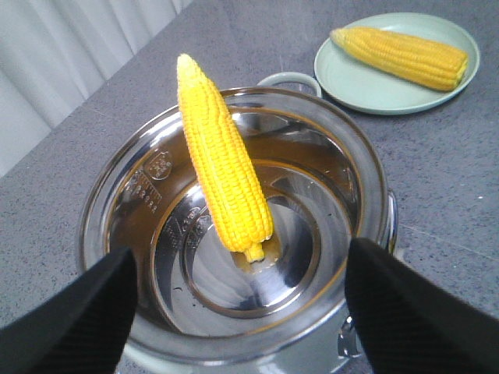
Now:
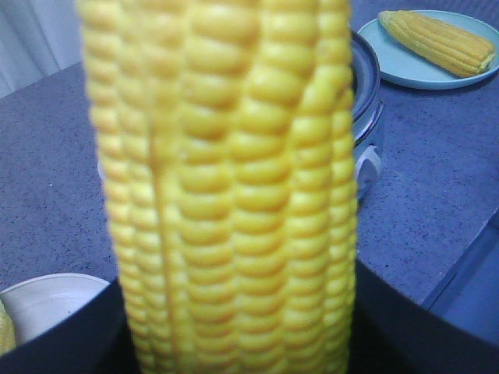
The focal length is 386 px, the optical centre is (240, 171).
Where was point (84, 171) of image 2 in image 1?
hidden
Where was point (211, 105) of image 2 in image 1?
out of view
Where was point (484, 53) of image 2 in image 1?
[457, 63]
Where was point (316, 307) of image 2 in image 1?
out of view
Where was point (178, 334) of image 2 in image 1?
out of view
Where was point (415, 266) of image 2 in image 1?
hidden
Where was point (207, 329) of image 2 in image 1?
out of view
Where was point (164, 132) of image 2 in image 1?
out of view
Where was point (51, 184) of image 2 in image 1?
hidden
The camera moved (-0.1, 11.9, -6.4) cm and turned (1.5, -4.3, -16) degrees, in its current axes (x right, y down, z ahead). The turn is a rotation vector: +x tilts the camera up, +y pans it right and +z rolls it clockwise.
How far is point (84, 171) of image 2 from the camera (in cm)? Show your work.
Same point in image 1: hidden, so can't triangulate
Depth ≈ 50.3 cm
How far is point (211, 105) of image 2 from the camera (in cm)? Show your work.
Same point in image 1: out of view, so can't triangulate
Depth ≈ 6.1 cm
